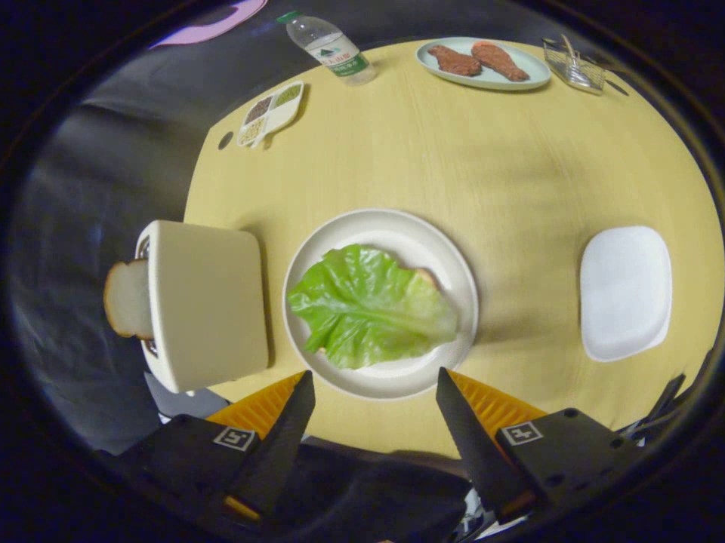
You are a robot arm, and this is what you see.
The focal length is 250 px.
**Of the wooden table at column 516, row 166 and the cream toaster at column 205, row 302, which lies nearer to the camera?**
The wooden table.

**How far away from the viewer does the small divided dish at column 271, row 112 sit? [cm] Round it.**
About 35 centimeters.

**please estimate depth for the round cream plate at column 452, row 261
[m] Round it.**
About 0.21 meters.

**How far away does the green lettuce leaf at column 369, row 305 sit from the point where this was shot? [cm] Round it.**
About 24 centimeters.

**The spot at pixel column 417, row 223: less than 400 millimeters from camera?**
Yes.

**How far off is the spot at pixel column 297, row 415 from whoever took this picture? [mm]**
About 103 millimeters.

